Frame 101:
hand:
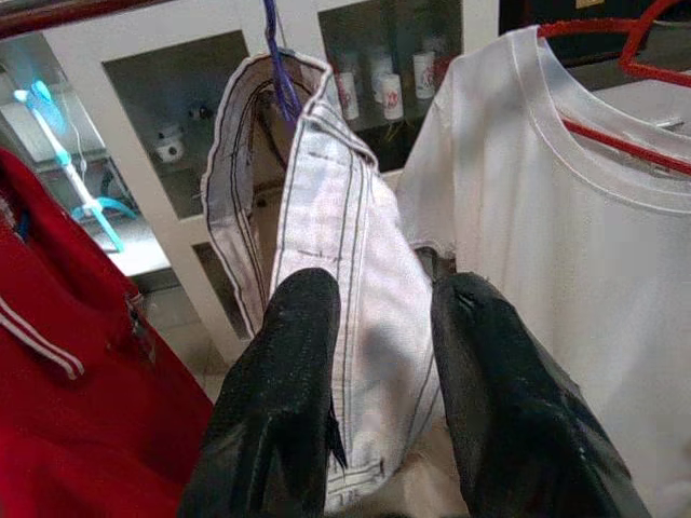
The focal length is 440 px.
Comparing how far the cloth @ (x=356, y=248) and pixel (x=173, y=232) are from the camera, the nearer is the cloth @ (x=356, y=248).
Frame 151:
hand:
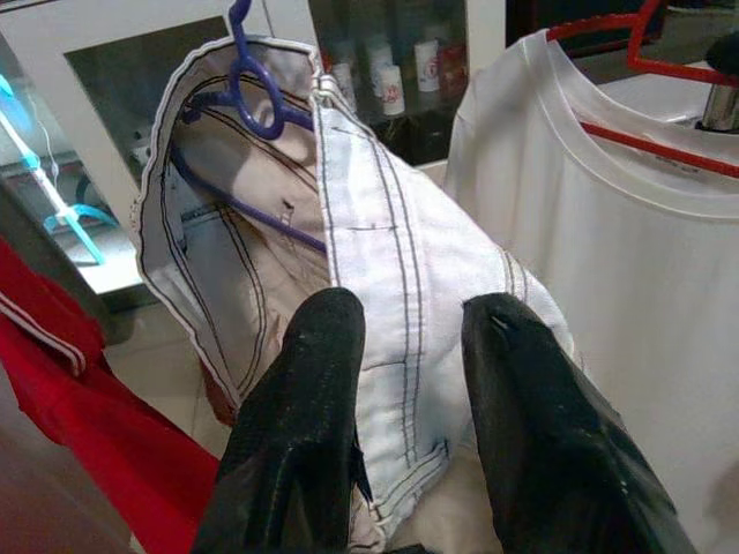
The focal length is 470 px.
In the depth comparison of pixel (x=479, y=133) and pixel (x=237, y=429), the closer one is pixel (x=237, y=429).
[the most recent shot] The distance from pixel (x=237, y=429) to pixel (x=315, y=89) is 13.8 cm.
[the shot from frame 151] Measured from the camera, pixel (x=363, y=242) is 14.5 cm away.
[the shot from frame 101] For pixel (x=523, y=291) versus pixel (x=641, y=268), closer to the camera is pixel (x=641, y=268).
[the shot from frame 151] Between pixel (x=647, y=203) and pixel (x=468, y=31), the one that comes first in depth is pixel (x=647, y=203).
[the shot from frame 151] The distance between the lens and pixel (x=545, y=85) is 31.7 cm.
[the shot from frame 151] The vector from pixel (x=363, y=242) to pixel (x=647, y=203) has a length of 25.4 cm.
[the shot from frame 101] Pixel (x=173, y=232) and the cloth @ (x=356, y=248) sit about 77.3 cm from each other.
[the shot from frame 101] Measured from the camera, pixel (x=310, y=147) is 17.2 cm away.
